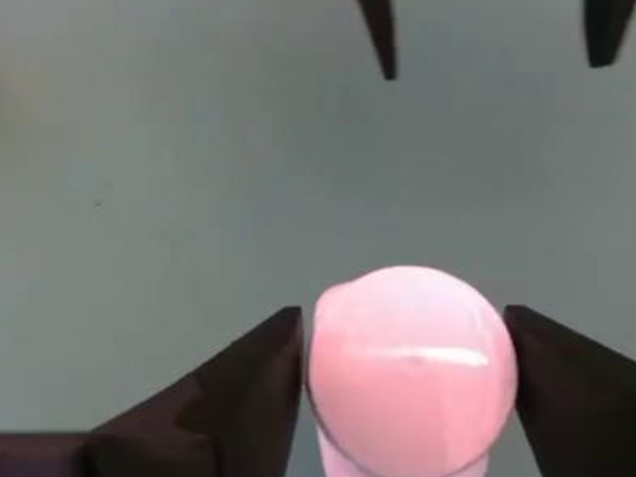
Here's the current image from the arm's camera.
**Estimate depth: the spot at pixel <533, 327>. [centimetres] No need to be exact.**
9 cm.

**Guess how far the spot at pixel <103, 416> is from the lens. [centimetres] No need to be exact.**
18 cm.

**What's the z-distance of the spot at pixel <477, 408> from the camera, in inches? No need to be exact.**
3 in.

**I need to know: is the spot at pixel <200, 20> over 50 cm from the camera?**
No.

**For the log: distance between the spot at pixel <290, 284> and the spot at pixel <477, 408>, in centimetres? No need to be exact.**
11 cm.

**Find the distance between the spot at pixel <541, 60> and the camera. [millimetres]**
221 mm.

